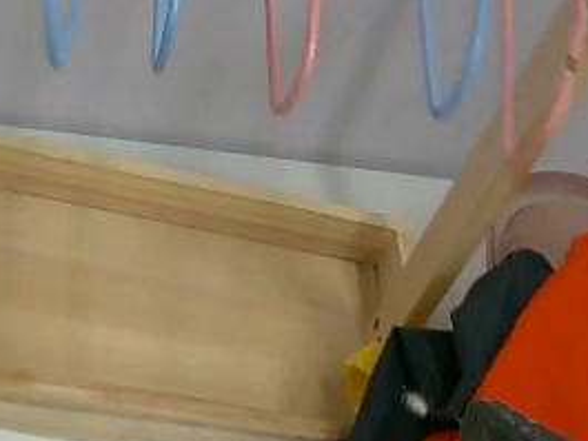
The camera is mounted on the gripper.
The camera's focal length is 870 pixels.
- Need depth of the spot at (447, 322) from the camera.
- 0.666 m
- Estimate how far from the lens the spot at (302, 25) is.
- 0.759 m
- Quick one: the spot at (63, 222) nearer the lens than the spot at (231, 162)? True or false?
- true
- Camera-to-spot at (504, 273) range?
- 0.572 m
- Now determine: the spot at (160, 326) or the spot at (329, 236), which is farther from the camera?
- the spot at (329, 236)
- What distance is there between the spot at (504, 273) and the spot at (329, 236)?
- 0.207 m
